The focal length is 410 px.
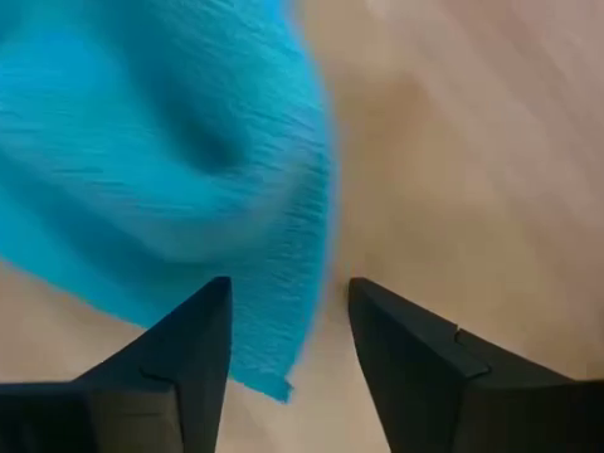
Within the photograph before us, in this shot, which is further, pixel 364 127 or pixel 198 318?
pixel 364 127

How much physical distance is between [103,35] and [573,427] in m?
0.13

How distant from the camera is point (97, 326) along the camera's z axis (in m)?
0.12

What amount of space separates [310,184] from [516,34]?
0.194ft

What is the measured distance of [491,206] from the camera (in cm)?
10.7

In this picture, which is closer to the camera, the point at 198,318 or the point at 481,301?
the point at 198,318

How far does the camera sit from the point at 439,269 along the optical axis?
0.11 meters

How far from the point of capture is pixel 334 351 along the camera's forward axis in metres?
0.12

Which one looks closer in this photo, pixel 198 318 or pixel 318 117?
pixel 198 318

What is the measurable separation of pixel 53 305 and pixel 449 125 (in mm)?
126

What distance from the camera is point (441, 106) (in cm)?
10.4

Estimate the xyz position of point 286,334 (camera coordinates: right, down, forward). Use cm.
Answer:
(-0.5, 3.1, 11.7)

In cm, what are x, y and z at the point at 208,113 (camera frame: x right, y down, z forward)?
(-2.5, -3.0, 10.7)

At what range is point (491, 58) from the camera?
0.10 meters

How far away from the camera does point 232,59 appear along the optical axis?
10.3 cm

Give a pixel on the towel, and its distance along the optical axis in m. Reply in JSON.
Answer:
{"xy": [283, 340], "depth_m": 0.117}

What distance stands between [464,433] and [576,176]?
0.07 metres

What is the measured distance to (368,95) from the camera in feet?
0.34
